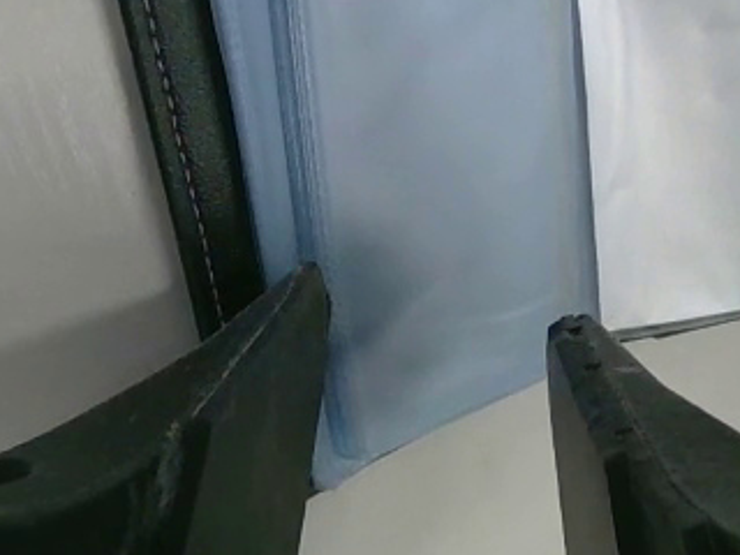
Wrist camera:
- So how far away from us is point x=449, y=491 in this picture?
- About 20.0 centimeters.
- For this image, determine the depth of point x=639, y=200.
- About 18.7 centimeters.
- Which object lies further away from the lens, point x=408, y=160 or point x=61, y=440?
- Point x=408, y=160.
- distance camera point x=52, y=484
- About 8.4 centimeters.
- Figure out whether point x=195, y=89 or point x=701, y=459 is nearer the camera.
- Point x=701, y=459.
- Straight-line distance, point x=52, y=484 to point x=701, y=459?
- About 5.9 centimeters.
